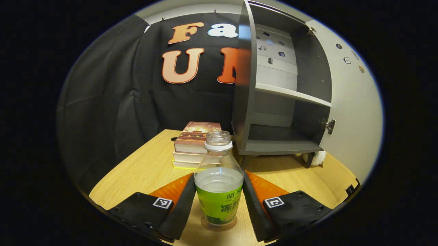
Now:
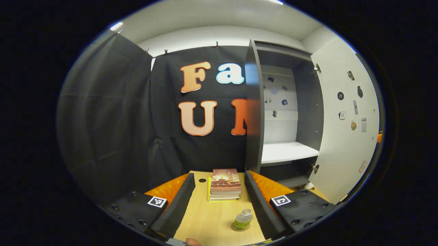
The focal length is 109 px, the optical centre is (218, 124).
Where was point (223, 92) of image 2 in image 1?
[213, 43]
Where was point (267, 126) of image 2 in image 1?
[260, 72]
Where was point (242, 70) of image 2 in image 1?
[236, 28]
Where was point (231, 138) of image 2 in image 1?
[216, 88]
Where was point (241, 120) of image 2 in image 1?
[230, 68]
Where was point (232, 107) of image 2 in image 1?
[221, 54]
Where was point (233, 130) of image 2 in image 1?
[220, 77]
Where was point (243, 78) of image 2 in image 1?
[236, 34]
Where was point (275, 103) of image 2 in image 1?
[271, 52]
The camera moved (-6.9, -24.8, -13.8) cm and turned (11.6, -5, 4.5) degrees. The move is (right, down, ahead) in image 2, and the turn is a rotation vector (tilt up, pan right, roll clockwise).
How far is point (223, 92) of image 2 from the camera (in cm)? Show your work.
In image 1: (213, 43)
Lens distortion: too large to triangulate
Depth by eye ≈ 85.8 cm
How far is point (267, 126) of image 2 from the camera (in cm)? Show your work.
In image 1: (260, 72)
Lens distortion: too large to triangulate
Depth by eye ≈ 66.3 cm
